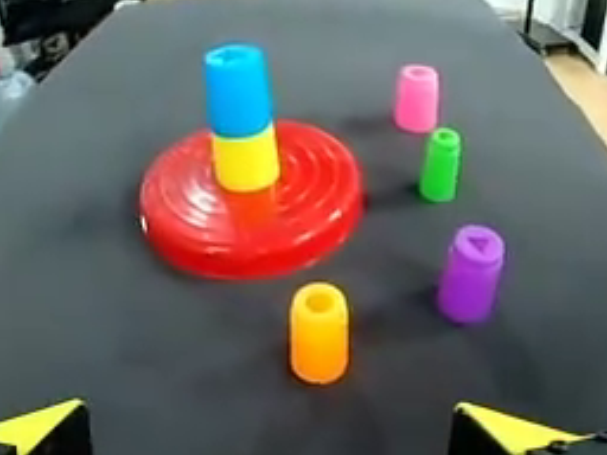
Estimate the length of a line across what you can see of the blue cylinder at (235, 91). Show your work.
Real span ≈ 4.1 cm
Edges: (207, 94), (269, 88)
Span in pixels = √((269 - 207)² + (94 - 88)²) = 62 px
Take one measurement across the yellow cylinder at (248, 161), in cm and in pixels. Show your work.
Real span ≈ 4.8 cm
Edges: (213, 167), (279, 156)
Span in pixels = √((279 - 213)² + (167 - 156)²) = 67 px
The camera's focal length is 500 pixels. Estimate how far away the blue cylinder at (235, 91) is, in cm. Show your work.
Distance from the camera = focal length × real span / span in pixels = 500 × 4.1 / 62 = 33.1 cm
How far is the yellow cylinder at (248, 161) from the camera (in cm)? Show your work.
Distance from the camera = focal length × real span / span in pixels = 500 × 4.8 / 67 = 35.8 cm
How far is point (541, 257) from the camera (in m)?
0.323
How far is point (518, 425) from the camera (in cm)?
8.9
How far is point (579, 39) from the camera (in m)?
2.510
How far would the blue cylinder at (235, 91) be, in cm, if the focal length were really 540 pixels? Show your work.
Distance from the camera = focal length × real span / span in pixels = 540 × 4.1 / 62 = 35.7 cm
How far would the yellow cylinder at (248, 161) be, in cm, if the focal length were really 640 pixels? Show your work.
Distance from the camera = focal length × real span / span in pixels = 640 × 4.8 / 67 = 45.9 cm
